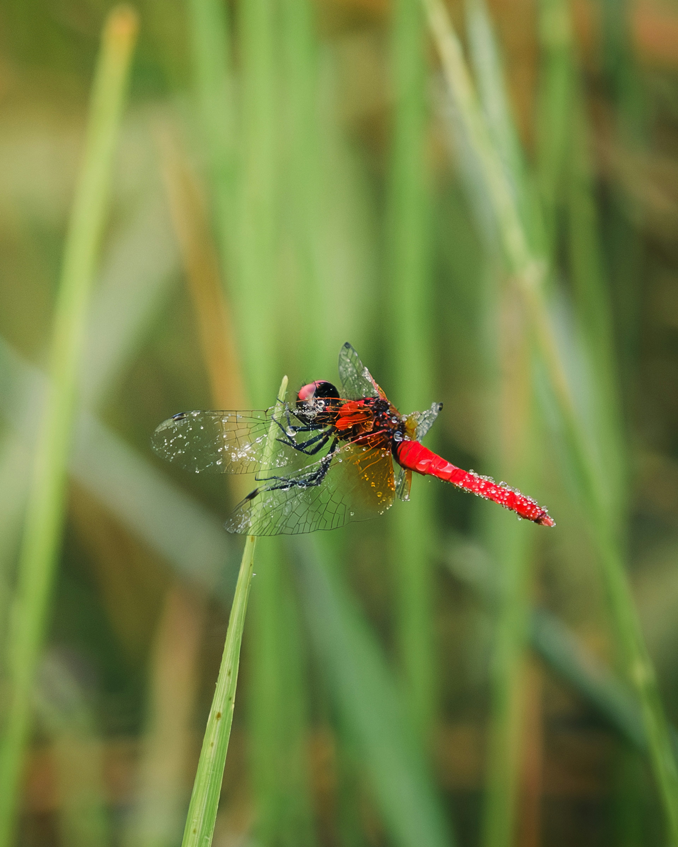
1. Camera-to-red dragonfly range (cm)? Round it. Return JSON.
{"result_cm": 7}
